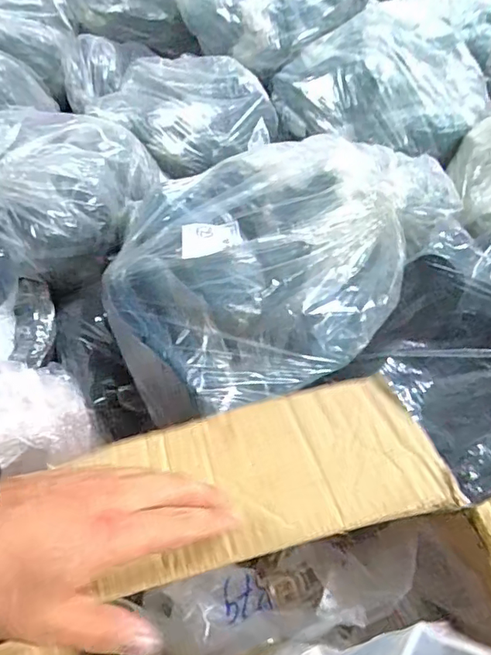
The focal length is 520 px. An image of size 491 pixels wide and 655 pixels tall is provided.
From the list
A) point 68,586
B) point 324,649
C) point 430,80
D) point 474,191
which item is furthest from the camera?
point 430,80

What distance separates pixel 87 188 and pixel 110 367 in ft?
0.890

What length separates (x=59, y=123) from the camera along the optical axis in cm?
86.4

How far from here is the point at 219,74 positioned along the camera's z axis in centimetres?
99.1

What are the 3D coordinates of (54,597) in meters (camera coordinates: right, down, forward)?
(-0.089, 0.126, 0.244)

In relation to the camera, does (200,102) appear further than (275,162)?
Yes

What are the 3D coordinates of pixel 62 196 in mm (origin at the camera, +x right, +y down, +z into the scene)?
(-262, -188, 749)

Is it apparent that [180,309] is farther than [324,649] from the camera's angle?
Yes

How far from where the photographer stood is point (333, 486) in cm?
37.0

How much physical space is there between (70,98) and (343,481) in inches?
40.39

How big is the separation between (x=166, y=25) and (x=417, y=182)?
83.3cm

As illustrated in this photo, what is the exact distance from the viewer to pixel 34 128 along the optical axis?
0.835 m

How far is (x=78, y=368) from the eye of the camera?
0.703 m

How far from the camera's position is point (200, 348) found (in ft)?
2.030

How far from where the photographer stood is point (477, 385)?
598 mm

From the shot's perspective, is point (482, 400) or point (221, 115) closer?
point (482, 400)

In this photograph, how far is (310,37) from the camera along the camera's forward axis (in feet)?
3.609

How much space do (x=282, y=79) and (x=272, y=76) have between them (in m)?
0.024

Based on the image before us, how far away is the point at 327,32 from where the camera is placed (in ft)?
3.667

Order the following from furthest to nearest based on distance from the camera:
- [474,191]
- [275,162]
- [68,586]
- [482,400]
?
[474,191] > [275,162] > [482,400] > [68,586]

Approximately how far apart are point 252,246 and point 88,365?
0.905 ft

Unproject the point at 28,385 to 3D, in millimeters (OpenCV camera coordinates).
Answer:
(-244, 66, 588)

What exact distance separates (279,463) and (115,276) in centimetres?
35.5
